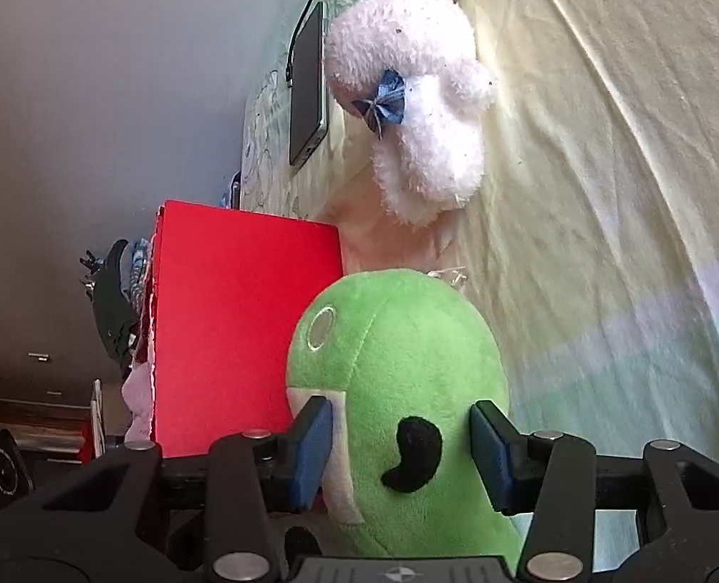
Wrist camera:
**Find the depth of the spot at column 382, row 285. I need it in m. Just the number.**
0.142

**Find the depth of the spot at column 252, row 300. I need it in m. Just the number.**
0.332

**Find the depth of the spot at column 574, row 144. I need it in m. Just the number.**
0.186

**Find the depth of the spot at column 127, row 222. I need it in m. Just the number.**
1.061

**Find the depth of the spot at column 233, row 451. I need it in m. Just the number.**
0.089

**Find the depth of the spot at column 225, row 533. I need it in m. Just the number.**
0.064

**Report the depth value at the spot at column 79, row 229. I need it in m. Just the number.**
1.062

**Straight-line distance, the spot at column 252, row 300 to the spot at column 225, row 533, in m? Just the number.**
0.274

